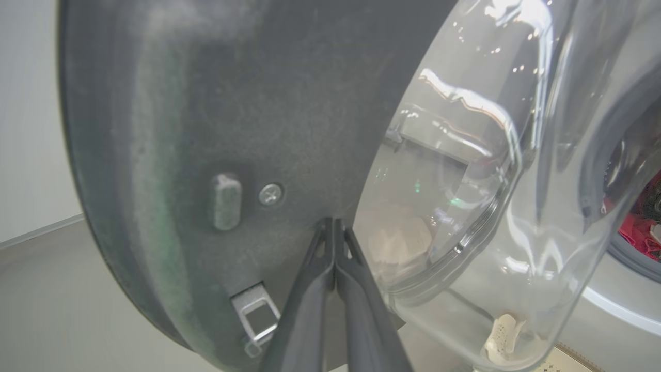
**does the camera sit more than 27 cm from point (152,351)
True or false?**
true

